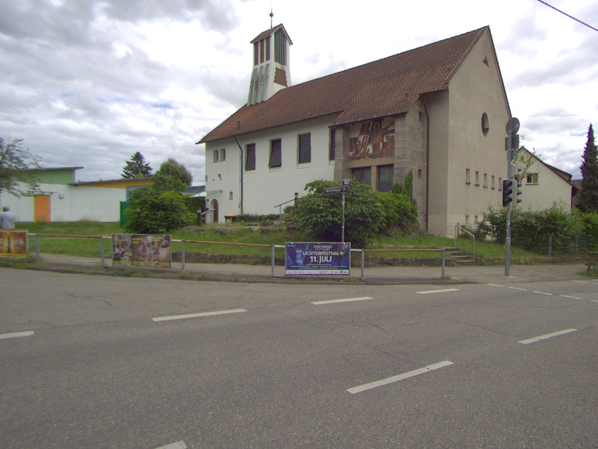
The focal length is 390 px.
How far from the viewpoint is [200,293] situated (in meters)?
8.35

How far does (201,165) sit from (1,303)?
32798 mm

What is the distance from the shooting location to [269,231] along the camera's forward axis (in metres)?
15.1

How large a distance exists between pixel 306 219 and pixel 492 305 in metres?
7.14

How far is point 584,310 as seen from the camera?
23.3 feet

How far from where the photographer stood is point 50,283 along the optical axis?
30.4 ft

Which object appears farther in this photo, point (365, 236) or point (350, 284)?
point (365, 236)

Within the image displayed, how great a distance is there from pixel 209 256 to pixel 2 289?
223 inches

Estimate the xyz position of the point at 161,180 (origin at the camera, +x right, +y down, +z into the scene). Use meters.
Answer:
(-6.14, -1.89, 17.97)

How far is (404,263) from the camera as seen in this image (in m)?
13.9

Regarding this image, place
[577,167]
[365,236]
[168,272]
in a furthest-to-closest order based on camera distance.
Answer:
[577,167] → [365,236] → [168,272]

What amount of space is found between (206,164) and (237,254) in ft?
89.8

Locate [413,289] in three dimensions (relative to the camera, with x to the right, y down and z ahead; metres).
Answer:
(2.83, 1.53, 9.36)

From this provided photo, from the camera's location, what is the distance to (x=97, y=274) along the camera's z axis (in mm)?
10908

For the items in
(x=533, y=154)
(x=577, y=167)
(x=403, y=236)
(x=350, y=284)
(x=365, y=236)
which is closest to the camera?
(x=350, y=284)

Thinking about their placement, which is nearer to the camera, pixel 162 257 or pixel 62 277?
pixel 62 277

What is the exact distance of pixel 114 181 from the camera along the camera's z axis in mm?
38120

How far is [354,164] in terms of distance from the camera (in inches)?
968

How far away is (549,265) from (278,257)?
11.4 meters

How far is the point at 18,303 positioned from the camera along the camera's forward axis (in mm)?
7260

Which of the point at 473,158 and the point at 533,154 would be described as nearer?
the point at 473,158

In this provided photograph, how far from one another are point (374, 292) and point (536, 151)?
131 ft

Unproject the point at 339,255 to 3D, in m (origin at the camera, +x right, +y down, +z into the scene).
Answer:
(1.17, 0.86, 11.03)
